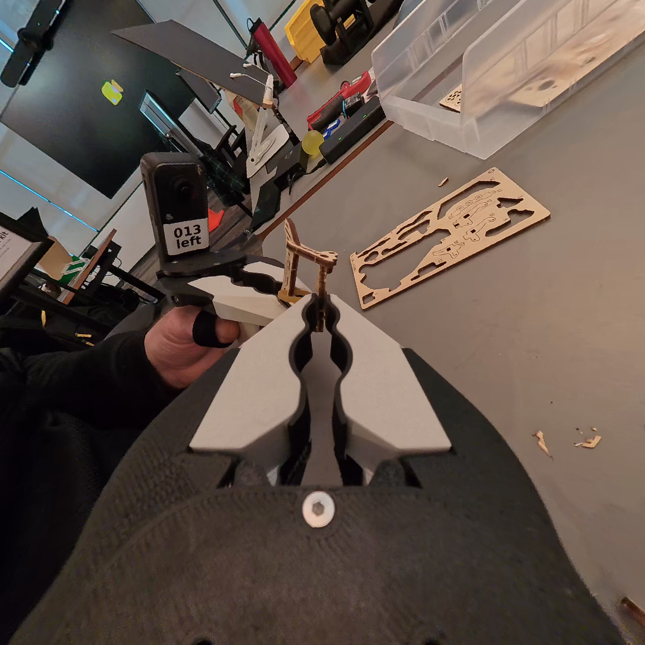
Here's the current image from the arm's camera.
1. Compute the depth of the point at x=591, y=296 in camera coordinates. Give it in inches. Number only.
6.6
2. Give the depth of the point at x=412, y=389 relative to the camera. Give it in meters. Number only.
0.079
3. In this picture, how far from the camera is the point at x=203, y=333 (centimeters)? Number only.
21.1
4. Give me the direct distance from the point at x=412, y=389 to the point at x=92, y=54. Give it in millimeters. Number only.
3878
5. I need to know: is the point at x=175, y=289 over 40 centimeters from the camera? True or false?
false
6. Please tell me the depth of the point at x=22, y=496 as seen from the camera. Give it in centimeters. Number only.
17.0
